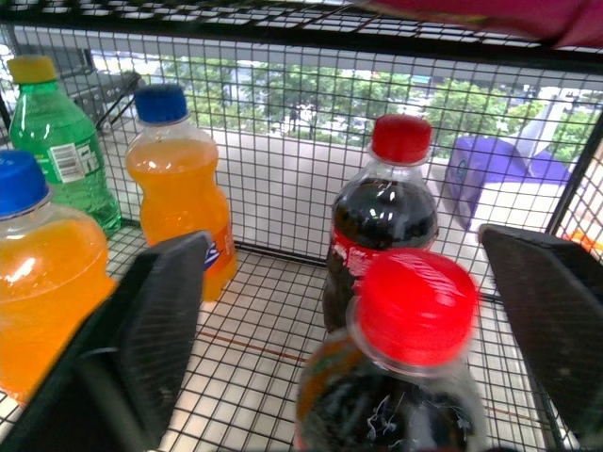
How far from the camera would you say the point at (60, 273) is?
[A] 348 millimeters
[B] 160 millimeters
B
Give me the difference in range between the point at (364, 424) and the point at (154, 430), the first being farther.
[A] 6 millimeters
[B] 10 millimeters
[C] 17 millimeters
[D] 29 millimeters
D
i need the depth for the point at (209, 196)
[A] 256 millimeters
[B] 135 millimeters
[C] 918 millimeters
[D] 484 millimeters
A
